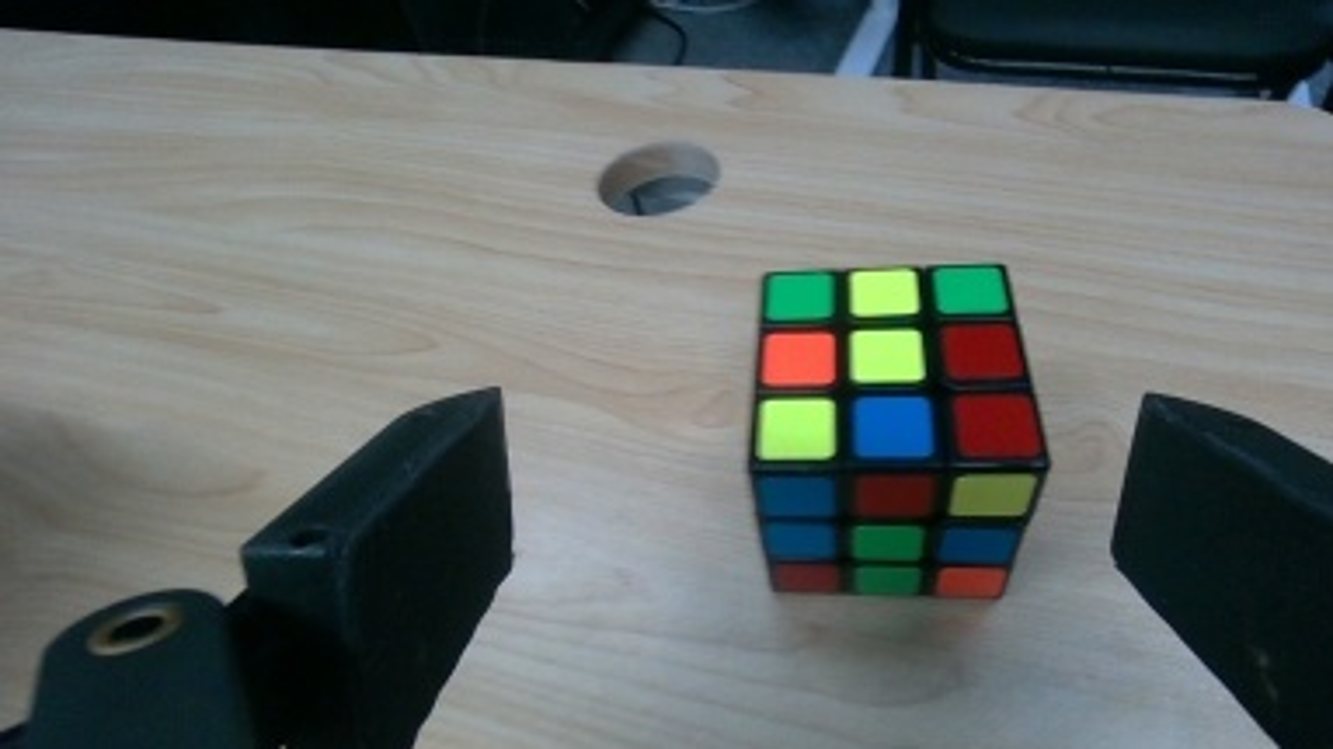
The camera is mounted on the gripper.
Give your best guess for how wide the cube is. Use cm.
5 centimetres.
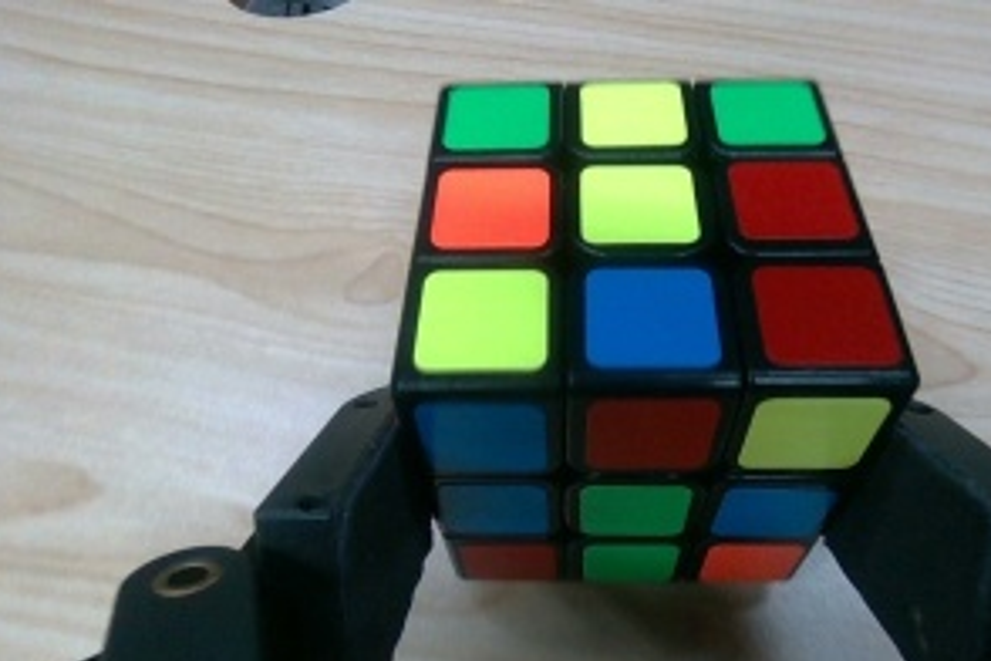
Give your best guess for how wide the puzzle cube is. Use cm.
5 centimetres.
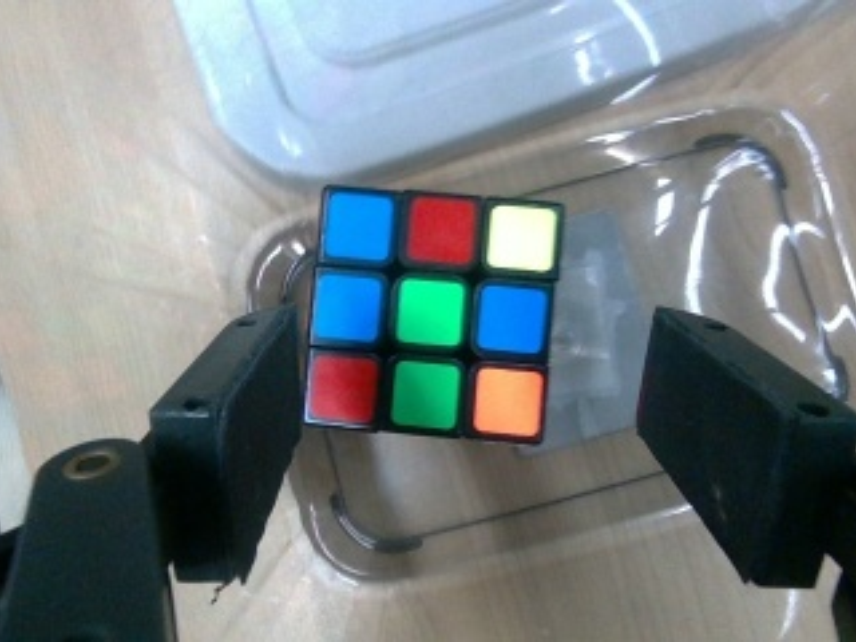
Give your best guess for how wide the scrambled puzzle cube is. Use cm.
5 centimetres.
